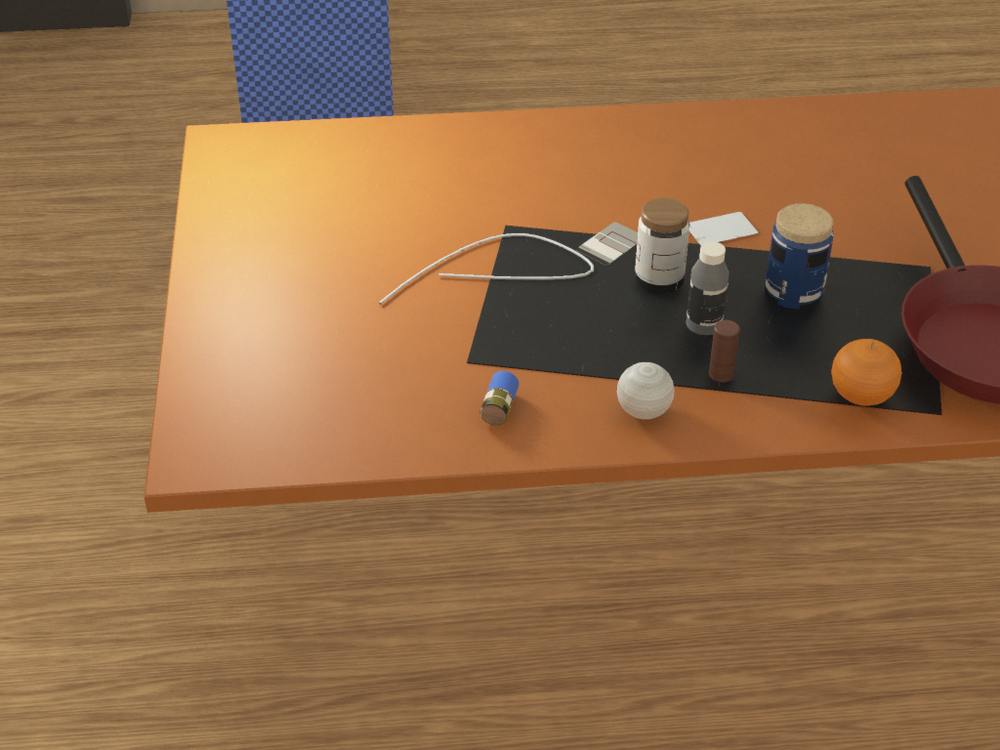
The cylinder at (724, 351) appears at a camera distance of 1.81 m.
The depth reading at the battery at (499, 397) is 1.78 m.
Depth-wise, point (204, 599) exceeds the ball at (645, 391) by 0.97 m.
